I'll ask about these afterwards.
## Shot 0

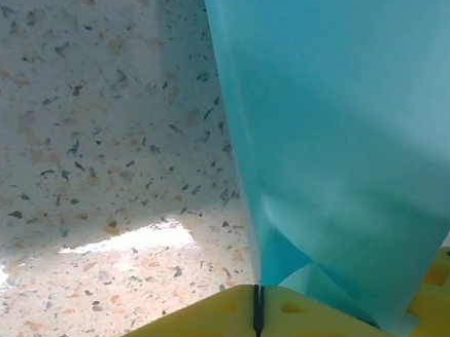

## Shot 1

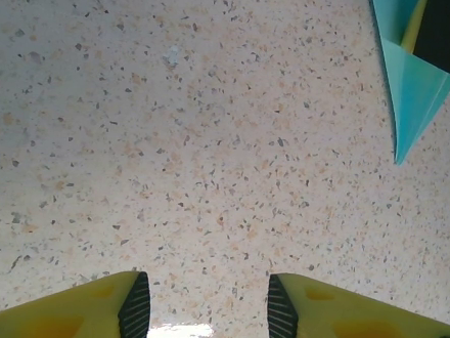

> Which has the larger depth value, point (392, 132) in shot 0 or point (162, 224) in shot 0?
Point (162, 224) in shot 0 is the more distant one.
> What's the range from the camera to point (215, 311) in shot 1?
Estimated at 199 millimetres.
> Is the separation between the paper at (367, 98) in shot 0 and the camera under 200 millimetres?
yes
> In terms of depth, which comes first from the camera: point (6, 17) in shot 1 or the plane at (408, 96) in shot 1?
Point (6, 17) in shot 1 sits closer.
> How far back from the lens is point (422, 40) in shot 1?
Somewhere near 214 millimetres.
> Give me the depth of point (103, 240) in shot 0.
I'd say 112 millimetres.
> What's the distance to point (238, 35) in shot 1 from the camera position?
About 191 millimetres from the camera.
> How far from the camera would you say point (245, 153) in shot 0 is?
Depth: 117 millimetres.
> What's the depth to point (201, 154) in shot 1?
187 millimetres from the camera.
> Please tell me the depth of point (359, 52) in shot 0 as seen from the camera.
I'd say 91 millimetres.
